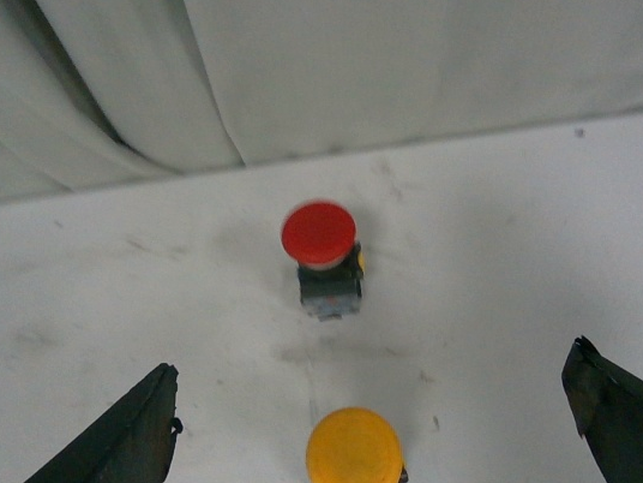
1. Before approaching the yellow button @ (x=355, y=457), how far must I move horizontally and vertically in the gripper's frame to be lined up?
right 0.3 in and down 3.5 in
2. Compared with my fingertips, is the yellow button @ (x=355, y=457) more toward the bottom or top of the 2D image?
bottom
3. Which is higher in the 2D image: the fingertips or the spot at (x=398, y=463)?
the fingertips
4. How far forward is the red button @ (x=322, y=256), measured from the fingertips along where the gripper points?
around 5.0 in
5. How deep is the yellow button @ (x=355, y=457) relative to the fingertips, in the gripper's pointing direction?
around 1.8 in
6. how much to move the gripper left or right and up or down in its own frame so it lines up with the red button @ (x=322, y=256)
left 0.2 in and down 1.9 in
